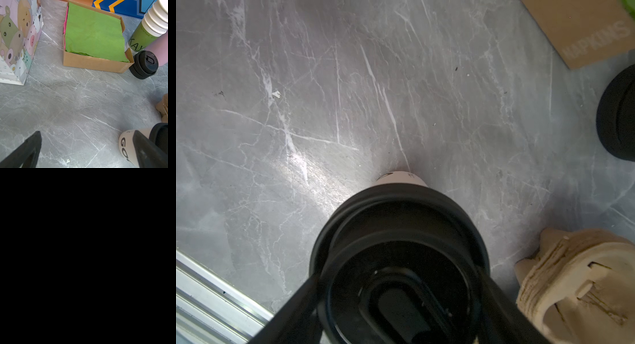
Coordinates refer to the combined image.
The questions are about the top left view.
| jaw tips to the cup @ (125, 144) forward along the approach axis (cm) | 6.6 |
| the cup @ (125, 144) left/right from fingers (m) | right: 0.083 |
